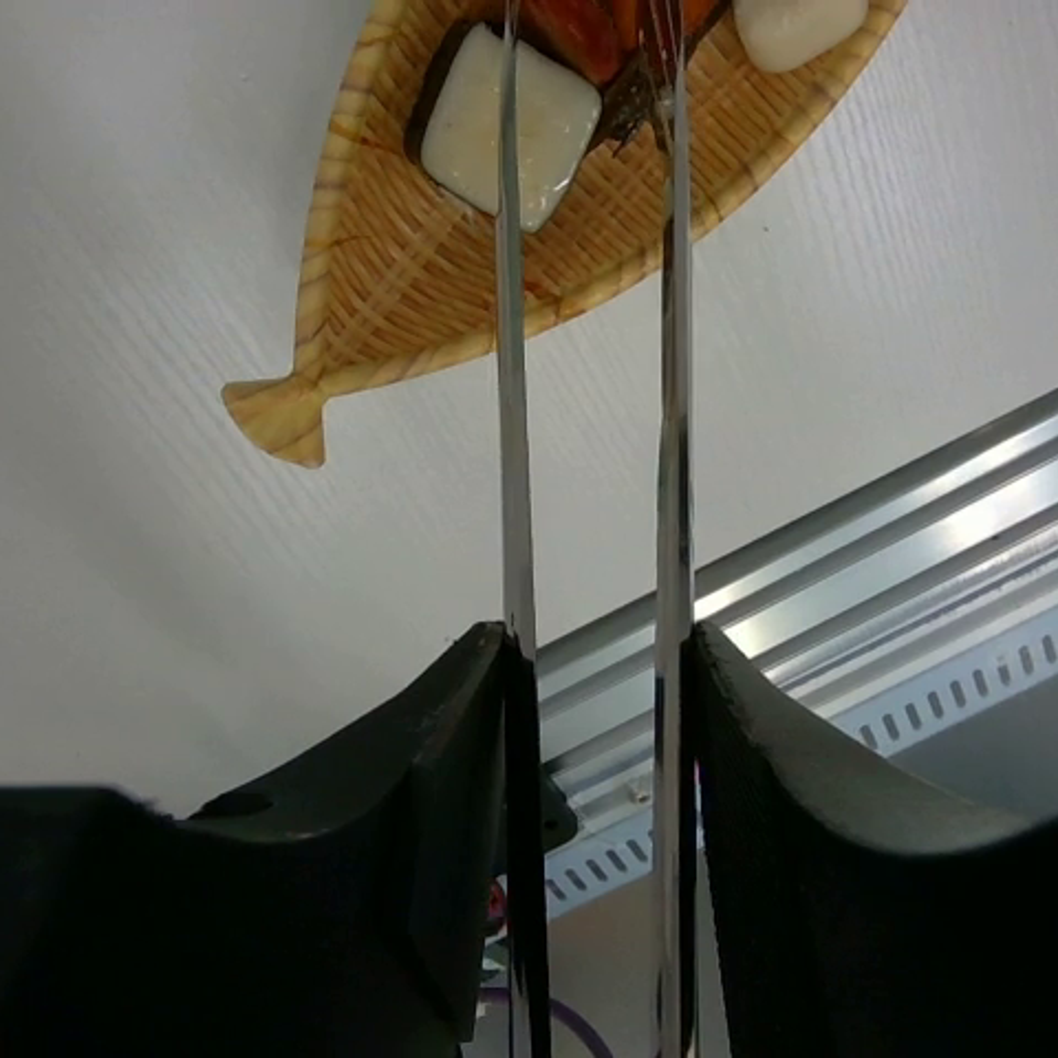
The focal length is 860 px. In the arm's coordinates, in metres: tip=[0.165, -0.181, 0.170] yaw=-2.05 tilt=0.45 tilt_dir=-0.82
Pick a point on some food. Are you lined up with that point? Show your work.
Food: at (785, 34)
Spot straight below the gripper: (522, 381)
Error right in the picture ~ 0.072 m
Error up in the picture ~ 0.102 m
Picture right, in the arm's axes = (cos(yaw), sin(yaw)) = (cos(-2.05), sin(-2.05)) = (-0.461, -0.887)
Picture up, in the arm's axes = (-sin(yaw), cos(yaw)) = (0.887, -0.461)
Move = error right * picture right + error up * picture up = 0.072 * (-0.461, -0.887) + 0.102 * (0.887, -0.461) = (0.057, -0.111) m
Target = tip + move = (0.165, -0.181) + (0.057, -0.111) = (0.222, -0.292) m
Distance to move = sqrt(0.057**2 + (-0.111)**2) = 0.125 m
Lined up (within 0.02 m)? 0.125 >= 0.02, so no
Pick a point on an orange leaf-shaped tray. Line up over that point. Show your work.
Orange leaf-shaped tray: at (397, 258)
Spot straight below the gripper: (522, 381)
Error right in the picture ~ -0.036 m
Error up in the picture ~ 0.046 m
Picture right, in the arm's axes = (cos(yaw), sin(yaw)) = (cos(-2.05), sin(-2.05)) = (-0.461, -0.887)
Picture up, in the arm's axes = (-sin(yaw), cos(yaw)) = (0.887, -0.461)
Move = error right * picture right + error up * picture up = -0.036 * (-0.461, -0.887) + 0.046 * (0.887, -0.461) = (0.057, 0.011) m
Target = tip + move = (0.165, -0.181) + (0.057, 0.011) = (0.222, -0.170) m
Distance to move = sqrt(0.057**2 + 0.011**2) = 0.058 m
Lined up before the move (within 0.02 m)? 0.058 >= 0.02, so no
